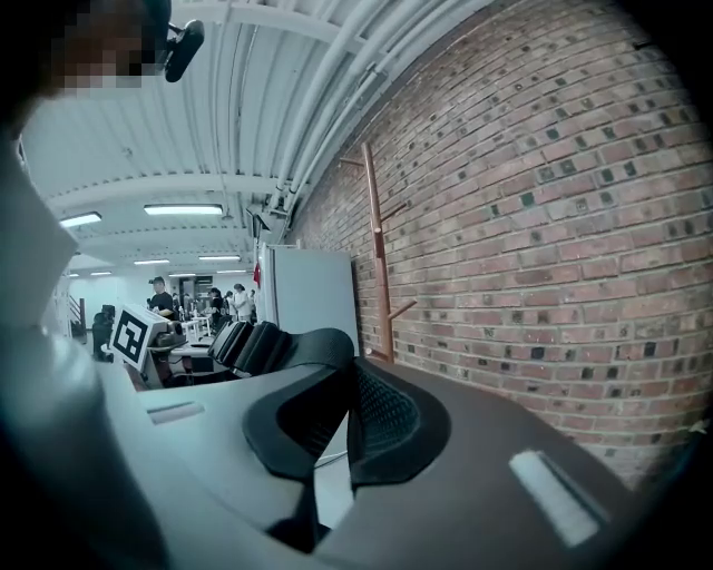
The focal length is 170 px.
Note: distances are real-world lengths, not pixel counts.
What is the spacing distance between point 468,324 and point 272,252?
964mm

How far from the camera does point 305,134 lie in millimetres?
1318

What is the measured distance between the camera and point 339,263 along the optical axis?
1.054 metres

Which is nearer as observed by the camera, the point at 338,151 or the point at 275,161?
the point at 338,151

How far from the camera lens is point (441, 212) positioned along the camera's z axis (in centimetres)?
61.1

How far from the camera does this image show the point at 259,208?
256.3 centimetres

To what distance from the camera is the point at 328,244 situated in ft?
5.164

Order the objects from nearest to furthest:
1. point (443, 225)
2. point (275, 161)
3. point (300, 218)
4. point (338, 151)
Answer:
1. point (443, 225)
2. point (338, 151)
3. point (275, 161)
4. point (300, 218)

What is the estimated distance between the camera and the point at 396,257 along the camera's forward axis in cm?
84.7

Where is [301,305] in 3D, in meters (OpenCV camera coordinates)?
(-0.307, 0.141, 0.891)

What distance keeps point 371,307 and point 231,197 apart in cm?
291.2

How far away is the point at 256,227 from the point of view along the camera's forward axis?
8.971 ft

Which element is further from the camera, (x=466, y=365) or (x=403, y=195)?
(x=403, y=195)

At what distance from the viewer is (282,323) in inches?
32.46

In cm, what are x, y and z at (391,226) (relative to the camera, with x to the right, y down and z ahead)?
(18.2, -28.3, 86.0)

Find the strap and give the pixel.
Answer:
[280,346]

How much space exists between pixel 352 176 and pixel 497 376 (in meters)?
1.430

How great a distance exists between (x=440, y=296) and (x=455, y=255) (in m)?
0.176
